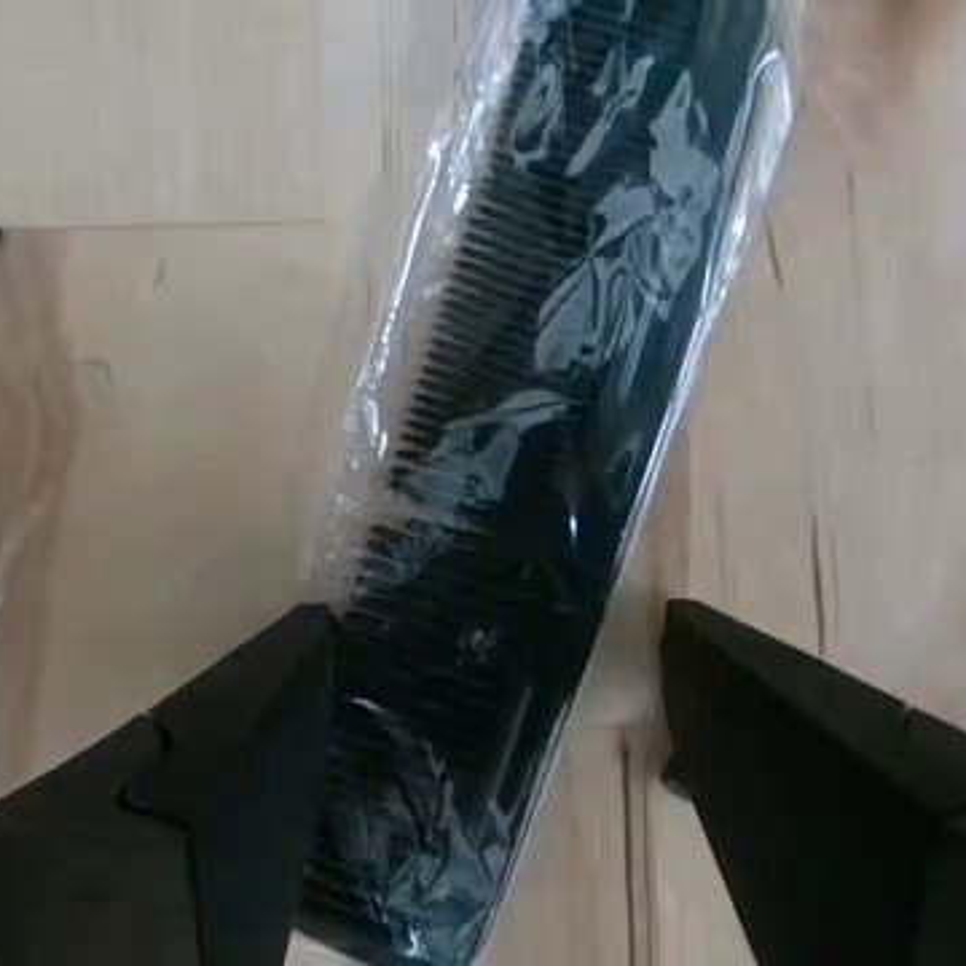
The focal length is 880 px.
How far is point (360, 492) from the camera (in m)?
0.10
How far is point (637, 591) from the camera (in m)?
0.10
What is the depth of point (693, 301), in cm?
9.5
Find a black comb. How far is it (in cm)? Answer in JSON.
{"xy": [575, 296], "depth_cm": 9.3}
